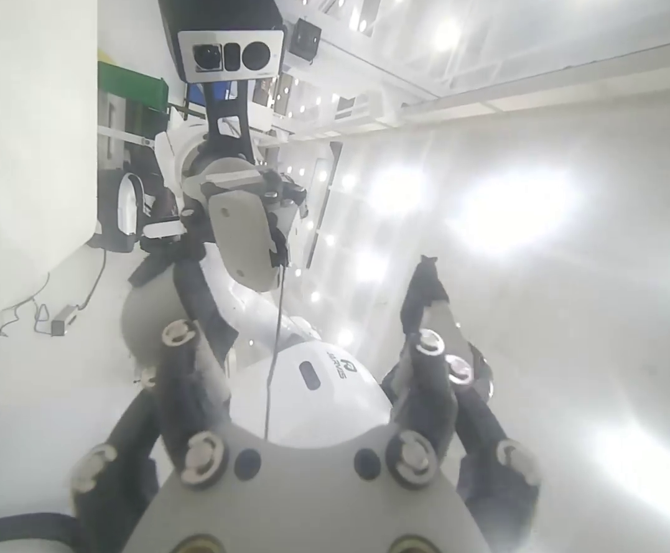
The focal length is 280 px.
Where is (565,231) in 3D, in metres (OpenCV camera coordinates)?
(1.696, -0.347, 2.195)

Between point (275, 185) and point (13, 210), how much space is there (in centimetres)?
36.9

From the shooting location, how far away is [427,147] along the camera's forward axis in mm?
3430

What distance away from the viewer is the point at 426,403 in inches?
3.13

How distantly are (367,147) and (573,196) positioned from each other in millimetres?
3139

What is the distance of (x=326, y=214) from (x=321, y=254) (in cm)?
84.6

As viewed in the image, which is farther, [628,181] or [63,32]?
[628,181]

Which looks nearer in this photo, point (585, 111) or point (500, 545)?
point (500, 545)

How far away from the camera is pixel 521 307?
2488 millimetres

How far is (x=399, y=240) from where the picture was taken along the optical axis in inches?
146.10

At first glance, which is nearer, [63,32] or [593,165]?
[63,32]

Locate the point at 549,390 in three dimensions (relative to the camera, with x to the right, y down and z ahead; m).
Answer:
(1.571, 0.838, 2.227)

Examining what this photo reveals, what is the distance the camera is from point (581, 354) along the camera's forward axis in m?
2.070

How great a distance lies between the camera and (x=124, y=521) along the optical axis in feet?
0.216

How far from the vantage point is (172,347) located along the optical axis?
0.080 m

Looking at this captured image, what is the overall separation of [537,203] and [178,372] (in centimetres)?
278.5

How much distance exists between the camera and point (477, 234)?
274.0 centimetres
